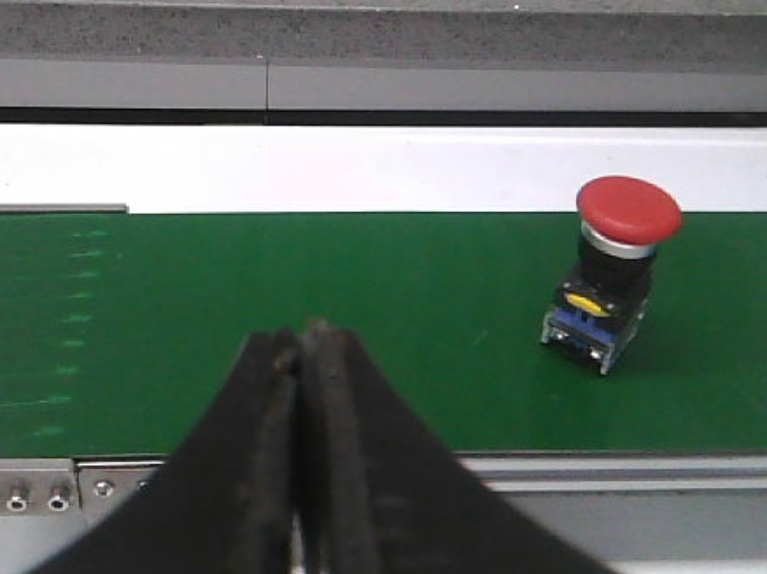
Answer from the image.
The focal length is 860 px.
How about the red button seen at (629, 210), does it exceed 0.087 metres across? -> No.
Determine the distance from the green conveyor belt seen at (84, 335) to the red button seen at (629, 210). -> Straight line: 23.0 centimetres.
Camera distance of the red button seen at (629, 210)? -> About 33.9 centimetres from the camera.
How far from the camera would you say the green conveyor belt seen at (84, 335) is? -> The green conveyor belt seen at (84, 335) sits about 37.0 centimetres away.
